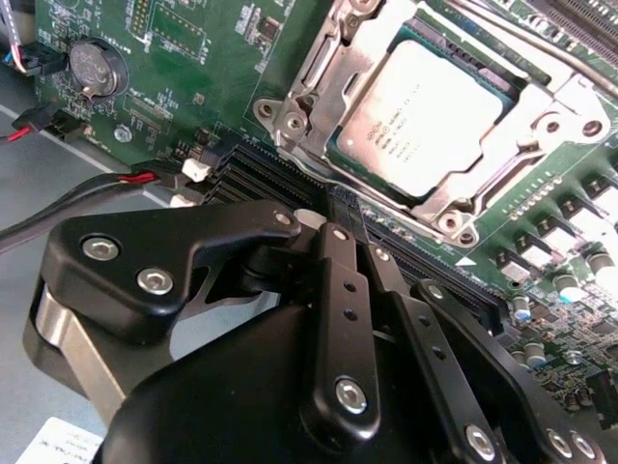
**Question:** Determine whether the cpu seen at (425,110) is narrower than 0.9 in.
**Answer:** no

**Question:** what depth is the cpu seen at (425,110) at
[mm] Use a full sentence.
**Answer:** The distance between the lens and the cpu seen at (425,110) is 121 mm.

